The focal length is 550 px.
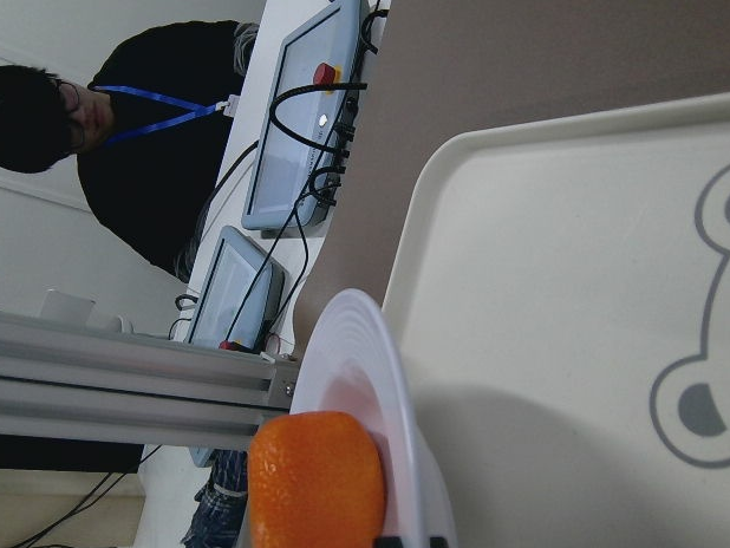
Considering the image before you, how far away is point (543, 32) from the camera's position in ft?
0.914

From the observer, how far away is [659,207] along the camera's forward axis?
205mm

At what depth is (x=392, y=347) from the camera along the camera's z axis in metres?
0.170

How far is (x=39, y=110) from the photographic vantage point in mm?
1058

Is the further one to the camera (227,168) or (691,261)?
(227,168)

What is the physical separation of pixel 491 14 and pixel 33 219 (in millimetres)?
2003

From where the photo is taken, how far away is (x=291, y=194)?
68.7 centimetres

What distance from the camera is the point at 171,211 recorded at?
4.016ft

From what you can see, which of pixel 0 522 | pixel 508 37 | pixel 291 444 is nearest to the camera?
pixel 291 444

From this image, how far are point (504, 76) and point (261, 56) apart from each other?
817 millimetres

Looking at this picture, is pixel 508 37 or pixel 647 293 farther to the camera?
pixel 508 37

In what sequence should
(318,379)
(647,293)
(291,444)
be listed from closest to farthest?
(291,444) → (647,293) → (318,379)

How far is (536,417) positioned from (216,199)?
0.911 meters

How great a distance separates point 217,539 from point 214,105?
943mm

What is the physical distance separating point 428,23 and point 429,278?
0.609 feet

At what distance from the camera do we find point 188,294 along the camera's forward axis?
3.139 feet

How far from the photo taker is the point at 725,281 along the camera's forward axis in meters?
0.180

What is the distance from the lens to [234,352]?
37.9cm

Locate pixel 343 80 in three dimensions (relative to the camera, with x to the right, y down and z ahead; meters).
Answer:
(-0.024, -0.214, 0.604)

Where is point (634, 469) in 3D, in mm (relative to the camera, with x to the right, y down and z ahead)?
(94, 68, 190)

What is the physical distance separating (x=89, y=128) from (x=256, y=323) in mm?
736

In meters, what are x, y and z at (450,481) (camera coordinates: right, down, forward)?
(0.040, 0.097, 0.257)
